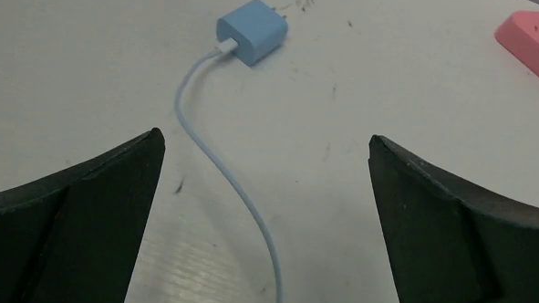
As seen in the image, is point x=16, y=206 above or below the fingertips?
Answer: below
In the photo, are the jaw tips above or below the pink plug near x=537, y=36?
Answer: below
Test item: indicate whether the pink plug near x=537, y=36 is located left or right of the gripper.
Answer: right
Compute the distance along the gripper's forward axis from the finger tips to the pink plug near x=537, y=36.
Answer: 200 millimetres
